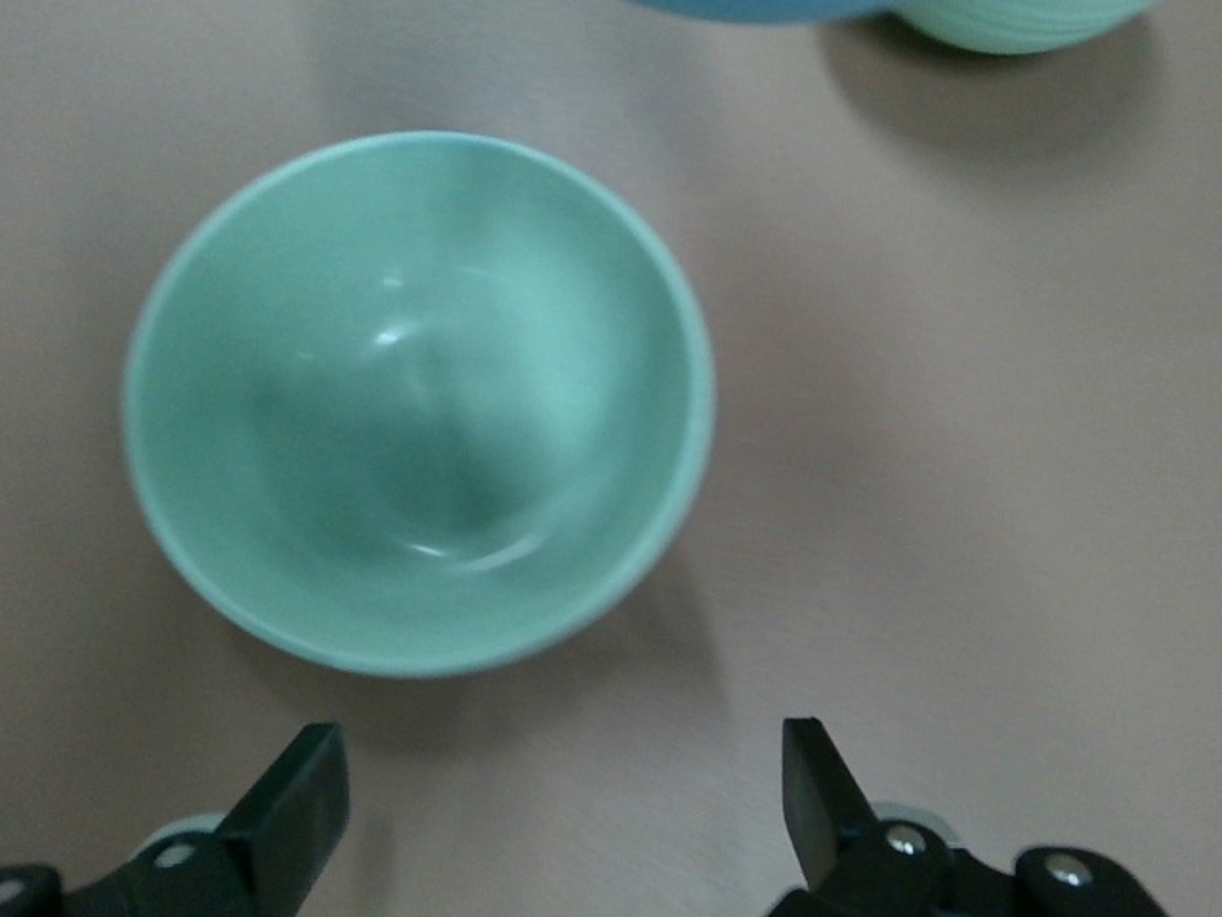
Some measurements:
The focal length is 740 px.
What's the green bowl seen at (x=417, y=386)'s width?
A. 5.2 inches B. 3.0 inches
A
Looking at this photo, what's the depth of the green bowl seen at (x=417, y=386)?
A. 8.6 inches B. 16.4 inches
A
